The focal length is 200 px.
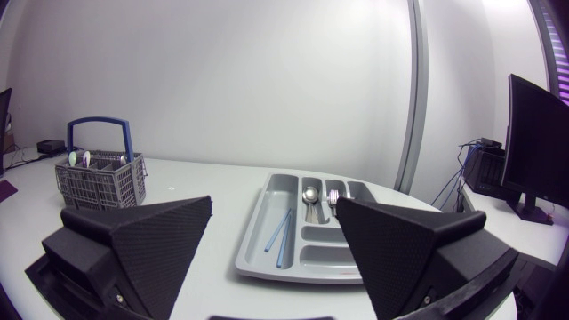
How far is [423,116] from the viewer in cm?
56.4

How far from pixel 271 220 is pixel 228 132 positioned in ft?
1.47

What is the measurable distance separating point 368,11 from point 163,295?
1040mm

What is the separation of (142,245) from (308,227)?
0.33 metres

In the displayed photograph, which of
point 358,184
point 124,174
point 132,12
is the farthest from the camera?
point 132,12

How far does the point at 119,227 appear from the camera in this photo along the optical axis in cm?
3.7

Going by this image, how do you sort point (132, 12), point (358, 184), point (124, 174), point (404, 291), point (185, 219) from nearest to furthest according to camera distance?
point (404, 291) < point (185, 219) < point (124, 174) < point (358, 184) < point (132, 12)

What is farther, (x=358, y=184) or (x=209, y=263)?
(x=358, y=184)

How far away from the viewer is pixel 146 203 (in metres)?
0.41

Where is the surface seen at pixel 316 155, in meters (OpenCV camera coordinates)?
(0.168, 0.022, 0.832)

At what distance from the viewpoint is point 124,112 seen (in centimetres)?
71.1

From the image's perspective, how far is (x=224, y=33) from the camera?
26.80 inches

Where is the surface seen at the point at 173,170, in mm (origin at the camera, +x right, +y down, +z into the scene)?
(-369, 74, 660)

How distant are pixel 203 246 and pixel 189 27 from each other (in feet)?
2.58

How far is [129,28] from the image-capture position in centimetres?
61.6

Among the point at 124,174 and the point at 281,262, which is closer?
the point at 281,262

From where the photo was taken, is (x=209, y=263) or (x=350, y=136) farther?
(x=350, y=136)

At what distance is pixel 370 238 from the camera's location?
0.222 feet

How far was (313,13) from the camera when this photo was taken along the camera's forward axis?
2.248 feet

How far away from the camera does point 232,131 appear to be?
77.8 centimetres

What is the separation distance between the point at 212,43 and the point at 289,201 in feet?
2.11

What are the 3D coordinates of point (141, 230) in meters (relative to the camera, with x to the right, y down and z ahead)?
(-0.038, 0.023, 0.045)

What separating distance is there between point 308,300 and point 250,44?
79.7cm
